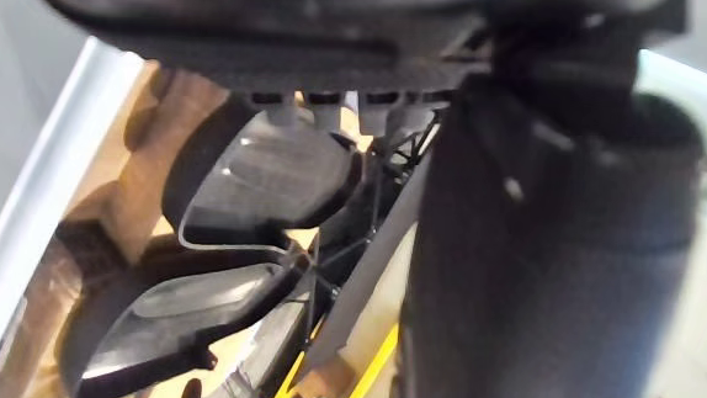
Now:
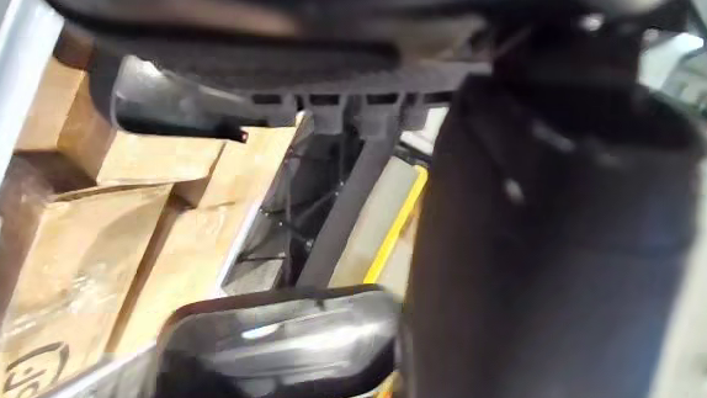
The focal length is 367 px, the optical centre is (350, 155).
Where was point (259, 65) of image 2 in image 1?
on the gripper
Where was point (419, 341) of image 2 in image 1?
on the gripper
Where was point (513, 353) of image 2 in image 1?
on the gripper
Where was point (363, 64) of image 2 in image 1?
on the gripper
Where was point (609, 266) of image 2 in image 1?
on the gripper
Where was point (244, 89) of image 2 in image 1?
on the gripper
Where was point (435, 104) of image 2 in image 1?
on the gripper
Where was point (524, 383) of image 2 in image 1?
on the gripper
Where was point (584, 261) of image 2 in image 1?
on the gripper
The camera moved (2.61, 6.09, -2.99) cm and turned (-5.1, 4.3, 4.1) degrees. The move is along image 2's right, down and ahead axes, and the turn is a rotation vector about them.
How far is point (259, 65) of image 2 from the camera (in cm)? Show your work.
Same point in image 1: it moves with the camera, so can't triangulate
Estimated depth ≈ 6.4 cm
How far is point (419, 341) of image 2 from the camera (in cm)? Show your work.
Same point in image 1: it moves with the camera, so can't triangulate
Estimated depth ≈ 6.5 cm
